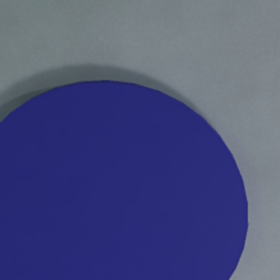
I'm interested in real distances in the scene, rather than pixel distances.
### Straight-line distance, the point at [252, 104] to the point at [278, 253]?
2 inches.

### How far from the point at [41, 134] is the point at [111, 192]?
1 inch.

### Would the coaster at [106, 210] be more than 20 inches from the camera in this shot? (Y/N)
N.

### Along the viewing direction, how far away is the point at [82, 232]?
8 inches.

